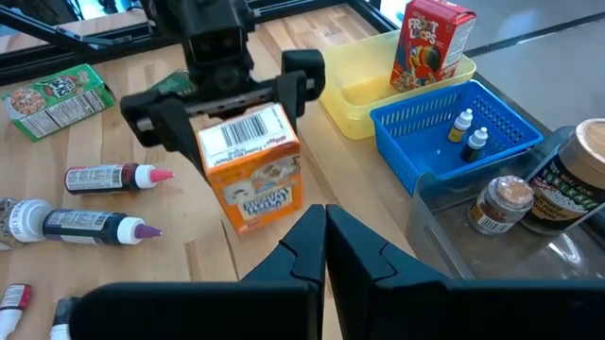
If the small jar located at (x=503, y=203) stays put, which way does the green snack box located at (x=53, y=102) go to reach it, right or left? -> Right
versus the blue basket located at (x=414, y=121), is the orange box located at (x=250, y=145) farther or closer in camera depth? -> Closer
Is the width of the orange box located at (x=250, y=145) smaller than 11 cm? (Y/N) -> Y
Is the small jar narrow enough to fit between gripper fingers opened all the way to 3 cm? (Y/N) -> N
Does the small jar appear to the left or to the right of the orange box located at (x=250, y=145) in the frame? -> Right
